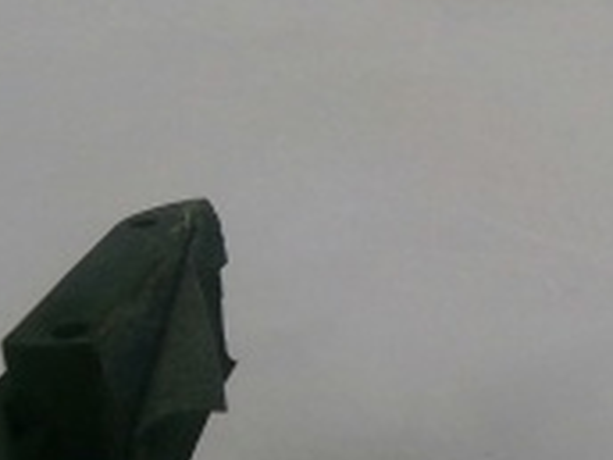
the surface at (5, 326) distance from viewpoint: 0.163 m.
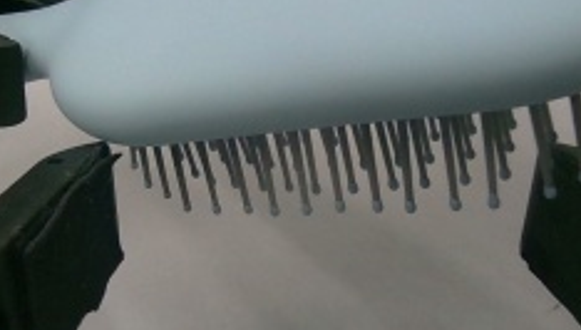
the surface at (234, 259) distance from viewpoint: 0.185 m.
